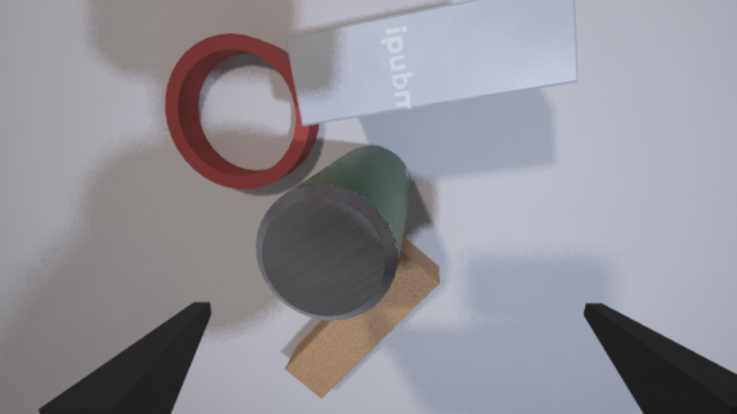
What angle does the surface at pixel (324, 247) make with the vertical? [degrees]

90 degrees

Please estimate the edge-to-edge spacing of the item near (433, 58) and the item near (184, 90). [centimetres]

2.3 centimetres

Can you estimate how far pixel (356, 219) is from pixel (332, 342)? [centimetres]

16.2 centimetres

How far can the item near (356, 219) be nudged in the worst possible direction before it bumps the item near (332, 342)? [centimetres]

1.3 centimetres

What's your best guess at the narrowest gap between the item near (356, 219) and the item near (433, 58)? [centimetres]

2.0 centimetres

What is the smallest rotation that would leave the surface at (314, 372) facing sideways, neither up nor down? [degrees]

90 degrees

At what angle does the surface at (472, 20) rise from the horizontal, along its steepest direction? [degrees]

0 degrees

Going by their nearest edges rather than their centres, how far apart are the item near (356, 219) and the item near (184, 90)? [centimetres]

2.0 centimetres

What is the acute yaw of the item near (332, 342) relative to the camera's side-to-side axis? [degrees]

50 degrees

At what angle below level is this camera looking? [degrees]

73 degrees

